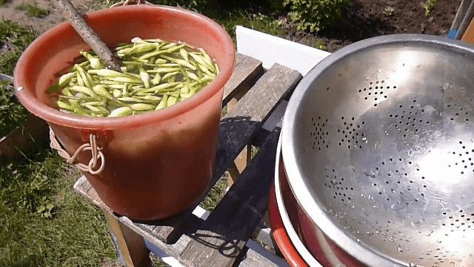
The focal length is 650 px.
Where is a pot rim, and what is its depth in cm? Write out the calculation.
Location: (138, 118)
Opposite edges: (18, 93), (233, 55)
Apparent size = √((233 − 18)² + (93 − 55)²) = 218 px
Real size ≈ 28.5 cm
Distance = focal length × real size / apparent size = 650 × 28.5 / 218 = 85.0 cm
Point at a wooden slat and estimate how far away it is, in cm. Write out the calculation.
Location: (251, 114)
Opposite edges: (212, 181), (286, 68)
Apparent size = √((286 − 212)² + (181 − 68)²) = 135 px
Real size ≈ 24.0 cm
Distance = focal length × real size / apparent size = 650 × 24.0 / 135 = 115.6 cm
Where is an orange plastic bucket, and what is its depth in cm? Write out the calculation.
Location: (143, 139)
Opposite edges: (85, 16), (190, 203)
Apparent size = √((190 − 85)² + (203 − 16)²) = 214 px
Real size ≈ 30.5 cm
Distance = focal length × real size / apparent size = 650 × 30.5 / 214 = 92.6 cm
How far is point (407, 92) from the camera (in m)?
1.056
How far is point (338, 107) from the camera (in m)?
1.028
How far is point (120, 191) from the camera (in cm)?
93.7
